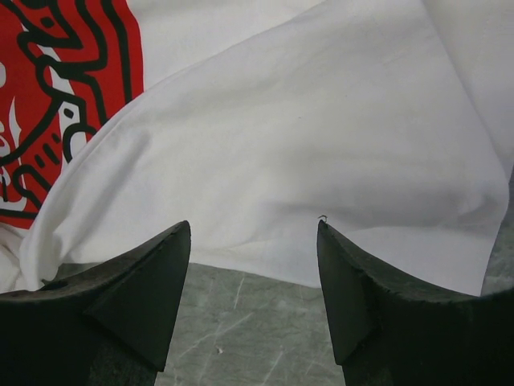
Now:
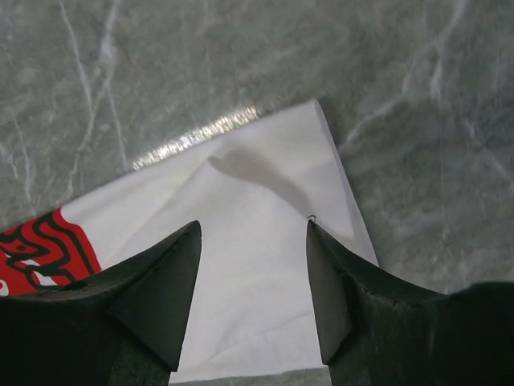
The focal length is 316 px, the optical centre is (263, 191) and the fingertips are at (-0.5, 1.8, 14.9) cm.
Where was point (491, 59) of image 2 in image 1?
out of view
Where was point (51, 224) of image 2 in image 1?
[104, 2]
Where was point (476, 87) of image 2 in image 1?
out of view
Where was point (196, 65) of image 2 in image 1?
out of view
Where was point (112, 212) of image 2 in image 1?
[190, 18]
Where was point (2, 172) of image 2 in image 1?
out of view
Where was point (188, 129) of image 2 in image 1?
out of view
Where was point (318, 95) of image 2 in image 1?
out of view
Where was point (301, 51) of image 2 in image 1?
out of view
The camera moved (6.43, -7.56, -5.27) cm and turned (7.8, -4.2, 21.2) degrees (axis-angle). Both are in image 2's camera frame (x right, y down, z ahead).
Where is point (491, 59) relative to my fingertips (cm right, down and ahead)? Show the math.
In image 1: out of view, so can't triangulate
Depth by eye ≈ 17.0 cm
Right of the camera ≈ 12.4 cm
Down from the camera ≈ -7.2 cm
Offset = (right, down, depth) - fingertips = (12.4, -7.2, 17.0) - (-0.5, 1.8, 14.9) = (12.9, -9.0, 2.1) cm
Between the fingers? no
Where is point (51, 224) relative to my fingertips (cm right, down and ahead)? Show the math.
In image 1: (104, 2)
Lens distortion: small
Corrected for the turn = (104, 2) rotated by (-7.8, 4.2, -21.2) degrees = (95, 119)
Disparity in y = 119 - 224 = -105 px
Pixels from centre = 119 - 191 = -72 px
Depth = (focal length · move down - pixels from centre · move ahead) / disparity = (316 · (-7.56) - (-72) · (-5.27)) / (-105) = (-2388.96 - 379.44) / (-105) = -2768.4 / (-105) = 26.4 cm
Right of the camera ≈ -17.9 cm
Down from the camera ≈ 2.8 cm
Offset = (right, down, depth) - fingertips = (-17.9, 2.8, 26.4) - (-0.5, 1.8, 14.9) = (-17.4, 1.0, 11.5) cm
Between the fingers? no
